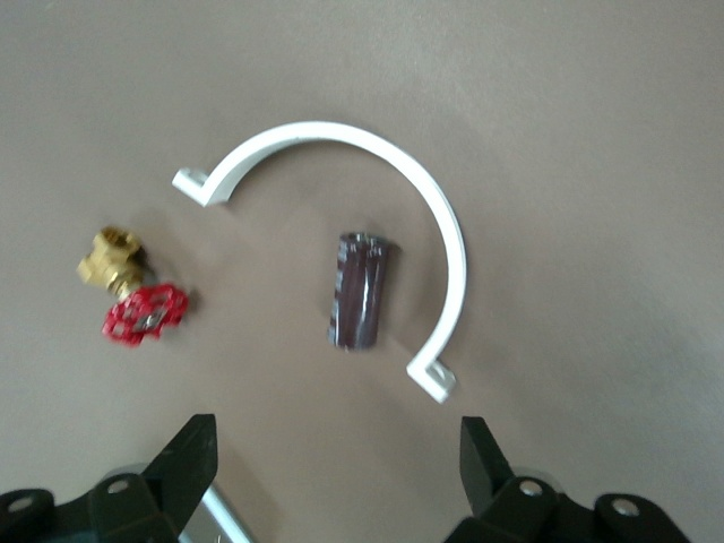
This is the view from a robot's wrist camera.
1. If rows were numbered upward starting from the bottom edge, which of the red-handled brass valve or the white curved clip would be in a higher-numbered row?
the white curved clip
2. Between the red-handled brass valve and the image centre, which has the smaller pixel x-coordinate, the object or the centre?
the object
3. Viewing the camera frame through a mirror by mistake, on which side of the gripper would the red-handled brass valve seem to be, left or right?
right
